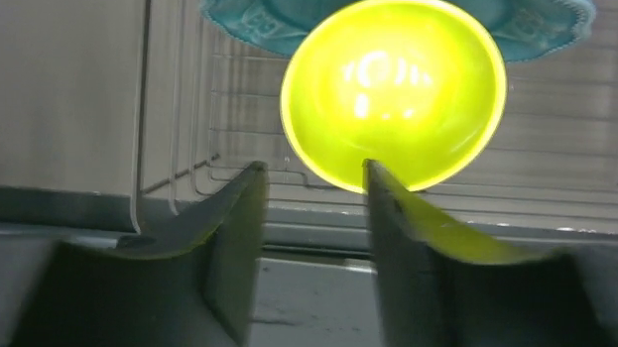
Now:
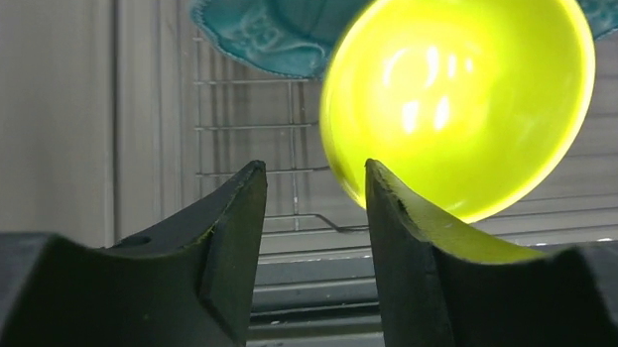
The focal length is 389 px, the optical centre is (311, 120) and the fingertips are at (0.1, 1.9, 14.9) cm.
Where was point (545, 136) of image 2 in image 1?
[469, 133]
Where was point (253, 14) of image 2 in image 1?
[252, 12]
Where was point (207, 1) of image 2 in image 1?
[210, 7]
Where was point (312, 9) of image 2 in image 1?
[306, 9]
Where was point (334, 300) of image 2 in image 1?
[315, 244]
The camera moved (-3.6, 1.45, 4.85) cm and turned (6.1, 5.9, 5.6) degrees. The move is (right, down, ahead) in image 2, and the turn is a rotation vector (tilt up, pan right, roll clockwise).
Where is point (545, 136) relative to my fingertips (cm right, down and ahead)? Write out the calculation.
Match in image 1: (469, 133)
Lens distortion: small
Without the rotation = (469, 133) rotated by (-6.1, -5.9, -5.6) degrees = (427, 160)
Parallax in x = 427 - 545 = -118 px
Pixels from centre = 427 - 311 = 116 px
Depth = (focal length × move right - pixels from centre × move ahead) / parallax = (389 × (-3.6) - 116 × 4.85) / (-118) = (-1400.4 - 562.6) / (-118) = -1963 / (-118) = 16.6 cm
Right of the camera = (x - centre x) × depth / focal length = (545 - 311) × 16.6 / 389 = 10.0 cm
Down from the camera = (y - centre y) × depth / focal length = (136 - 120) × 16.6 / 389 = 0.7 cm
From the fingertips = (right, down, depth) - fingertips = (10.0, 0.7, 16.6) - (0.1, 1.9, 14.9) = (9.9, -1.2, 1.7) cm
Between the fingers? no
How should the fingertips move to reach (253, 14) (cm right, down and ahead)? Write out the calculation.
Match in image 1: (252, 12)
Lens distortion: small
Without the rotation = (252, 12) rotated by (-6.1, -5.9, -5.6) degrees = (204, 62)
Parallax in x = 204 - 253 = -49 px
Pixels from centre = 204 - 311 = -107 px
Depth = (focal length × move right - pixels from centre × move ahead) / parallax = (389 × (-3.6) - (-107) × 4.85) / (-49) = (-1400.4 - (-518.95)) / (-49) = -881.45 / (-49) = 18.0 cm
Right of the camera = (x - centre x) × depth / focal length = (253 - 311) × 18.0 / 389 = -2.7 cm
Down from the camera = (y - centre y) × depth / focal length = (14 - 120) × 18.0 / 389 = -4.9 cm
From the fingertips = (right, down, depth) - fingertips = (-2.7, -4.9, 18.0) - (0.1, 1.9, 14.9) = (-2.8, -6.8, 3.1) cm
Between the fingers? no
